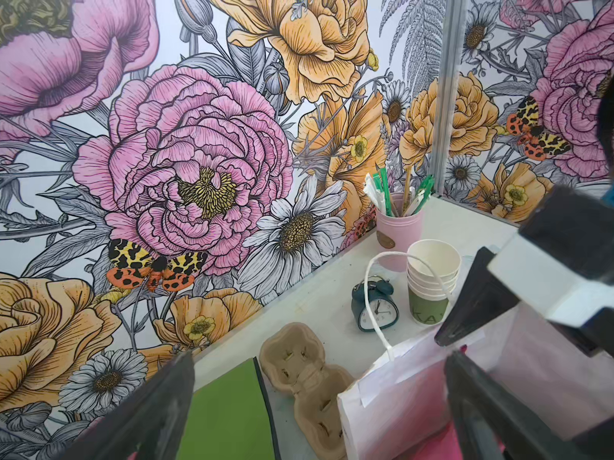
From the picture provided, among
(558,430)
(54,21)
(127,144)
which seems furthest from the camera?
(127,144)

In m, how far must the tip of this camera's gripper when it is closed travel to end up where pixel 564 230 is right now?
0.109

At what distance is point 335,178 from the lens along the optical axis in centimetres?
64.0

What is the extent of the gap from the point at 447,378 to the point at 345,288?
0.550 meters

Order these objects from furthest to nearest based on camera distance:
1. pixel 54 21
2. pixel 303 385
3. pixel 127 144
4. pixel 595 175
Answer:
1. pixel 595 175
2. pixel 303 385
3. pixel 127 144
4. pixel 54 21

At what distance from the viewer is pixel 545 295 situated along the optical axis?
101 millimetres

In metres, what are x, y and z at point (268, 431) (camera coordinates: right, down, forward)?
(-0.053, 0.270, 0.384)

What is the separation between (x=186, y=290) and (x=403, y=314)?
17.73 inches

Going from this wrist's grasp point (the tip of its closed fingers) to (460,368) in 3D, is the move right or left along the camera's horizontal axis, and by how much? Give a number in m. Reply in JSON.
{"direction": "right", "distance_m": 0.048}

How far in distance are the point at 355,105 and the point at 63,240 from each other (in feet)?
1.897

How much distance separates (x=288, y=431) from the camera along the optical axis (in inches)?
17.14

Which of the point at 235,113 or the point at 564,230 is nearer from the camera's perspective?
the point at 564,230

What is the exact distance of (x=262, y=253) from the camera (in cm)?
60.1

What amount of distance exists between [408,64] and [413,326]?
59.3cm

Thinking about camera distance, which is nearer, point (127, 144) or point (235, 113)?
point (127, 144)

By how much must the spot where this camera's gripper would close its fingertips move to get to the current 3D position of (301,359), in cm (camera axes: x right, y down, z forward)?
(-1.4, 18.3, 40.7)

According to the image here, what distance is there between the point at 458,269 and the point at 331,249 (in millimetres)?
364

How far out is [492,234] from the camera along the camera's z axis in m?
0.675

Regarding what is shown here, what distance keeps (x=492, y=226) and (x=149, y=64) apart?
0.838 m

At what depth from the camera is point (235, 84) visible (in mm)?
436

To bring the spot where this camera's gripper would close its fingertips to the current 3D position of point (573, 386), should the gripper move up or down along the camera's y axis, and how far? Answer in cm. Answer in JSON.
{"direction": "down", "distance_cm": 8.6}

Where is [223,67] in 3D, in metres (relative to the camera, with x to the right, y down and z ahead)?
(-0.133, -0.246, 0.418)

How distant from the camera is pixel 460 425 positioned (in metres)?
0.087

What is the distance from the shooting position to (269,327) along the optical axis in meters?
0.598

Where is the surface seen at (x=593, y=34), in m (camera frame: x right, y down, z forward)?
(0.573, -0.364, 0.472)

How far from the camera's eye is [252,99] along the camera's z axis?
46.1 cm
